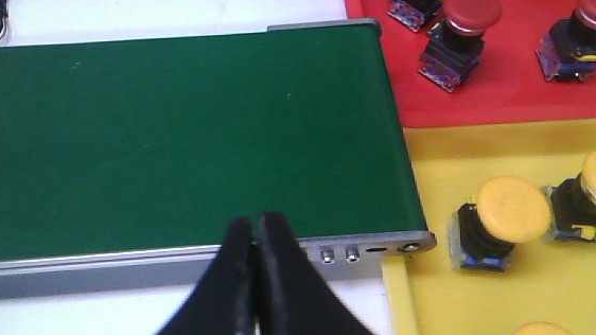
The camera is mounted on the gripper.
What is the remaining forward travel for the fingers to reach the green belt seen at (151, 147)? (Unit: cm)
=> Around 19 centimeters.
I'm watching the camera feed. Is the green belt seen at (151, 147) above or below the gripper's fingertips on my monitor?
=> Above.
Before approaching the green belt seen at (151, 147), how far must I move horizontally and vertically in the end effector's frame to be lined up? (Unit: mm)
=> 66 millimeters left, then 59 millimeters down.
